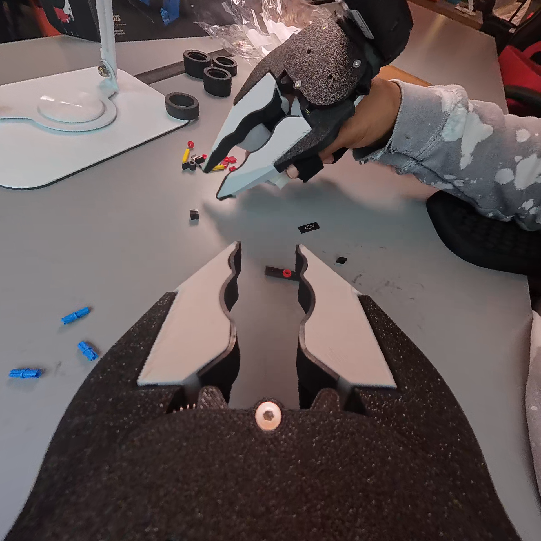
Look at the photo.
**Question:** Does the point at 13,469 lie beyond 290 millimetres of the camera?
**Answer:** No.

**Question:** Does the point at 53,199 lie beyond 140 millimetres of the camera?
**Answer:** Yes.

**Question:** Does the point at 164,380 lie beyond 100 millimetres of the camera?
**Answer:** No.

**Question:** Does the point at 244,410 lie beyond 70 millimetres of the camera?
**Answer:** No.

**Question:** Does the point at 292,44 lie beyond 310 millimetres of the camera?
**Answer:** No.

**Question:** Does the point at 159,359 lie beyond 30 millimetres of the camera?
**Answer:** Yes.

